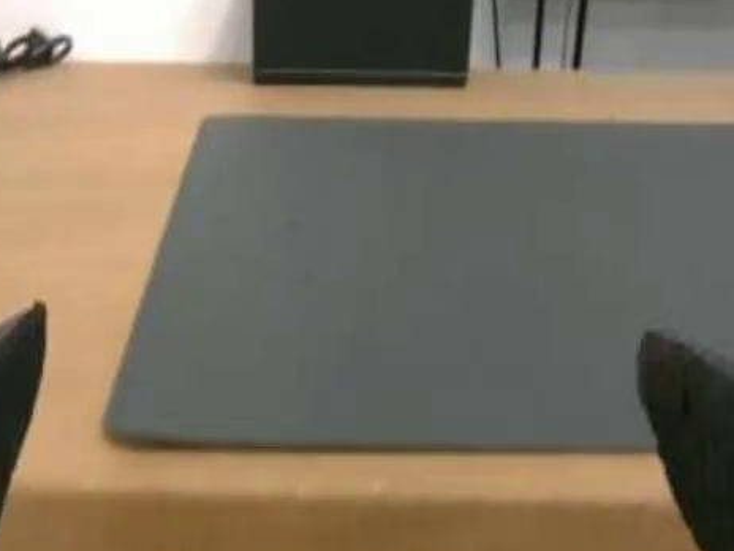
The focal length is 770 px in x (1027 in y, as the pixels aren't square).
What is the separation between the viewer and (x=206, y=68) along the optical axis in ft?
2.659

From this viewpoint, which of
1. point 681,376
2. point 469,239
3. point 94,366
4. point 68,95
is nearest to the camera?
point 681,376

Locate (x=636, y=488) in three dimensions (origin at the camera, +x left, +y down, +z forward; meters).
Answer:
(-0.087, 0.052, 0.258)

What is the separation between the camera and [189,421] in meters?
0.259

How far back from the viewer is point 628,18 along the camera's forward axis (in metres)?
3.132

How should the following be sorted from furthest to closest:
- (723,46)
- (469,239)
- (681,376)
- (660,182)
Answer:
(723,46) > (660,182) > (469,239) > (681,376)

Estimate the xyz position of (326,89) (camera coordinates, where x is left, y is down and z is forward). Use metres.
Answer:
(0.040, -0.130, 0.737)

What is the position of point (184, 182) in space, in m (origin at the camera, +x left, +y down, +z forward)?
(0.112, -0.042, 0.465)

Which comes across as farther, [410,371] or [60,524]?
[410,371]

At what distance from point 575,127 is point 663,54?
2.790 metres

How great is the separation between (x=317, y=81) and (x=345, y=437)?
0.513 meters

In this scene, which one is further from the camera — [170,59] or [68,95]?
[170,59]

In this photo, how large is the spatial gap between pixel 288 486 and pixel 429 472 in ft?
0.153

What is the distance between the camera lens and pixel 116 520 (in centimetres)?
23.9

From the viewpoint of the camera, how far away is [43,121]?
59.2 centimetres

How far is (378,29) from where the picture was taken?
0.737 meters

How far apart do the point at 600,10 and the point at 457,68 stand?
2552 millimetres

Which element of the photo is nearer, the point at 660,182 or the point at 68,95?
the point at 660,182

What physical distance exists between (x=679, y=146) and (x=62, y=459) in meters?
0.491

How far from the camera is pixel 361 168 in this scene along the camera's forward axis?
1.662 ft

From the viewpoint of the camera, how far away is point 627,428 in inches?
10.86

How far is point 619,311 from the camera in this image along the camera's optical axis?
13.80 inches

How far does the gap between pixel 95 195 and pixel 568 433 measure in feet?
0.989
